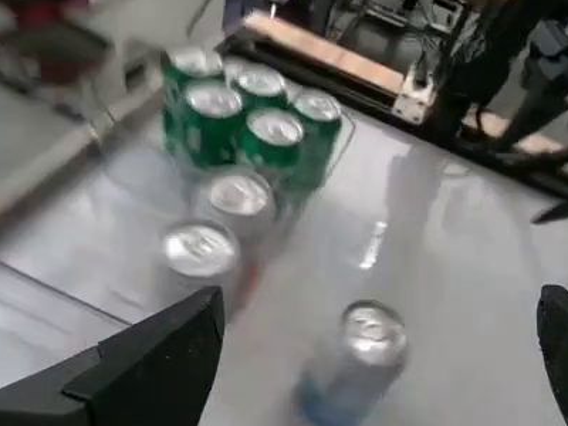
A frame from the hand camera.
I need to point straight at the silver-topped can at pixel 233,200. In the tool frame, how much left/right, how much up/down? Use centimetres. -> left by 9.6, then down by 4.8
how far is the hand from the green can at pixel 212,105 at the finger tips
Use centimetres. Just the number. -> 38.7
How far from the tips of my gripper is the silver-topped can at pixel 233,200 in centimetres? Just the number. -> 28.1
